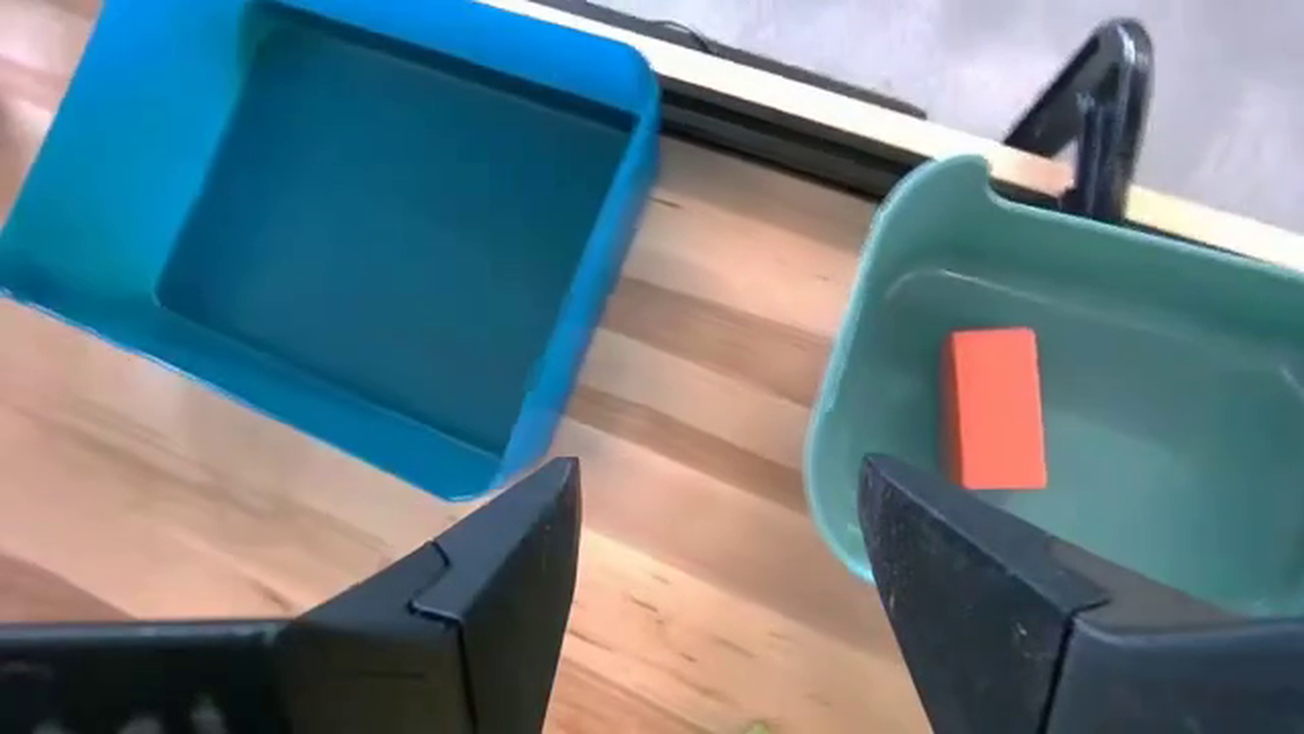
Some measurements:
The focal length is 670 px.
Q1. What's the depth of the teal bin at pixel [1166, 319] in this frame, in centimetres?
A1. Approx. 27.6 cm.

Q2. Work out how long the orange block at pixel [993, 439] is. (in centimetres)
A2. Approx. 6.0 cm.

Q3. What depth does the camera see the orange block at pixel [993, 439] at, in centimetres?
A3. Approx. 25.2 cm.

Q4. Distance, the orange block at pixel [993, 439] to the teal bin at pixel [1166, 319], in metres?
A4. Approx. 0.101 m.

